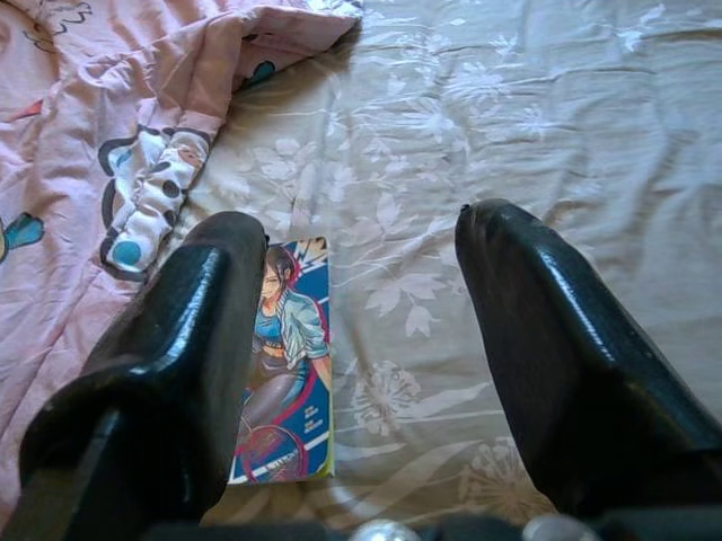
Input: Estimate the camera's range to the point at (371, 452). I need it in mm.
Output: 348 millimeters
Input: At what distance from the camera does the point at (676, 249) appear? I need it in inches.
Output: 17.3 inches
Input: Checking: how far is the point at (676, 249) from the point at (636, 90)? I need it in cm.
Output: 27.3 centimeters
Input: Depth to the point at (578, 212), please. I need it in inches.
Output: 18.6 inches
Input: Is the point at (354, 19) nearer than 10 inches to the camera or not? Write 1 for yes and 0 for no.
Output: 0
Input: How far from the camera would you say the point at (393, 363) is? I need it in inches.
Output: 15.1 inches
